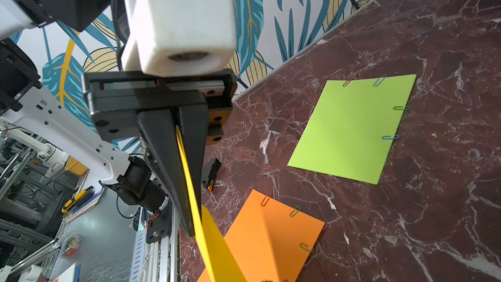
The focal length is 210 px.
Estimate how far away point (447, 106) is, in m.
0.32
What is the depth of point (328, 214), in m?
0.33
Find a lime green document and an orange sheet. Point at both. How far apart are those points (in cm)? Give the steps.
Lime green document: pixel (342, 147), depth ≈ 37.2 cm
Orange sheet: pixel (266, 234), depth ≈ 36.4 cm
Gap across the image ≈ 19.4 cm
Depth gap = 37.2 - 36.4 = 0.8 cm
Distance = √(gap across the image² + depth gap²) = √(19.4² + 0.8²) = 19.4 cm
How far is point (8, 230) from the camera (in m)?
1.83
